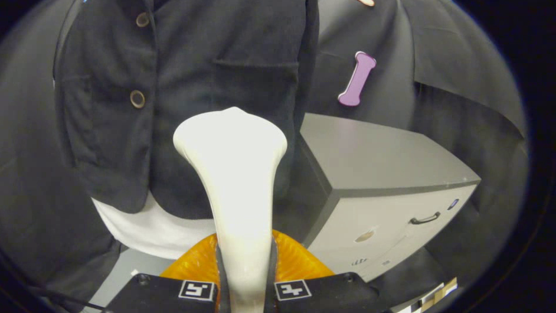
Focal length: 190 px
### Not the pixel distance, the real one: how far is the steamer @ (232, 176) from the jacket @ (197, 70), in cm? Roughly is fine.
15 cm

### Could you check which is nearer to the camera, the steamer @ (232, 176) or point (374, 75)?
the steamer @ (232, 176)

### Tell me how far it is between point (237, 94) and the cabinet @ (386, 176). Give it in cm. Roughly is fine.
23 cm

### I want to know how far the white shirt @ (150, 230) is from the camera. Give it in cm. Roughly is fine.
25 cm

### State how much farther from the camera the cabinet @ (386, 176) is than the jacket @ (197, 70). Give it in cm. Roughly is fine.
5 cm

